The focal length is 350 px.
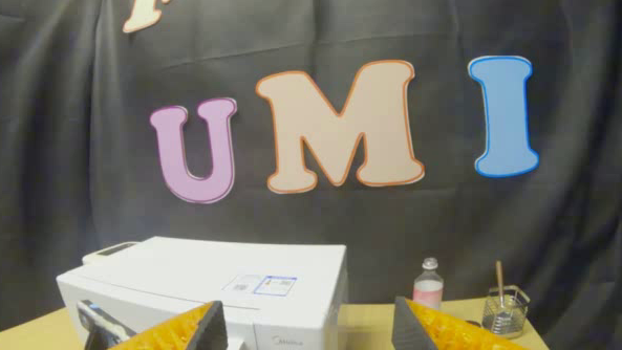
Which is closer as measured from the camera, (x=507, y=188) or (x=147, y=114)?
(x=507, y=188)

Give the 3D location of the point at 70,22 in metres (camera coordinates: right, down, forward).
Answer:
(-0.878, -0.625, 0.863)

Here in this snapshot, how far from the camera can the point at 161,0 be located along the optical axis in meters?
0.87

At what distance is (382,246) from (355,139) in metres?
0.28

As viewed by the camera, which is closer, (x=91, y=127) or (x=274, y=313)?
(x=274, y=313)

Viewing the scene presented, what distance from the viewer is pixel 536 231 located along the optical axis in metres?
0.65

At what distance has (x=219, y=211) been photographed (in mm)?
859

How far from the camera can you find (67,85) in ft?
2.94

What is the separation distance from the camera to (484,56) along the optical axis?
0.63 metres

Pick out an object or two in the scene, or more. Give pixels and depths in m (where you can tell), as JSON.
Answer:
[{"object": "microwave", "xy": [253, 304], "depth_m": 0.372}, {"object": "small bottle", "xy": [429, 285], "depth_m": 0.596}, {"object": "wire holder", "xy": [502, 309]}]

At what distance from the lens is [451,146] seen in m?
0.68

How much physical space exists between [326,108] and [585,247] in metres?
0.77

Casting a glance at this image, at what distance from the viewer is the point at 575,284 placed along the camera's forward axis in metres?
0.64

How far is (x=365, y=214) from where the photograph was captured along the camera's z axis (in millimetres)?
747

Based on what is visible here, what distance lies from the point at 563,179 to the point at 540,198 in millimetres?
79

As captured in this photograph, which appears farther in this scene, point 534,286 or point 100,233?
point 100,233

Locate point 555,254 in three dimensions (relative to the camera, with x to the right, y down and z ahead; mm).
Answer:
(600, 225, 641)

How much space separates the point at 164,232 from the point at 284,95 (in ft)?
1.92
